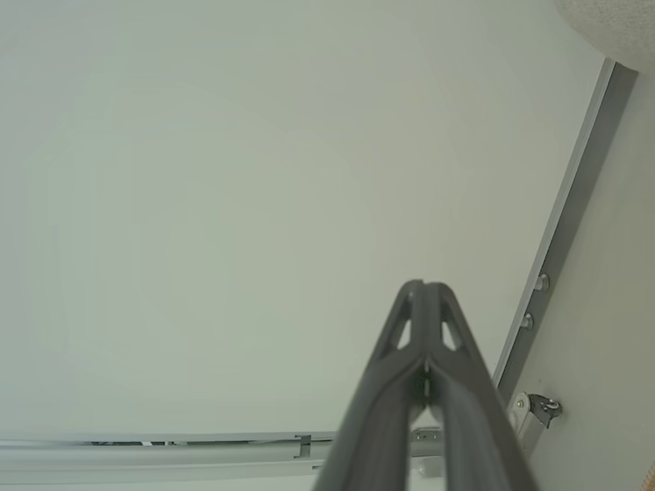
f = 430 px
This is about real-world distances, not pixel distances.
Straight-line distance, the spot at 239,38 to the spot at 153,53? 4.4 inches.
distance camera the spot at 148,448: 34.3 inches.
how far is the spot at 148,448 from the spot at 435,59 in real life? 33.7 inches.
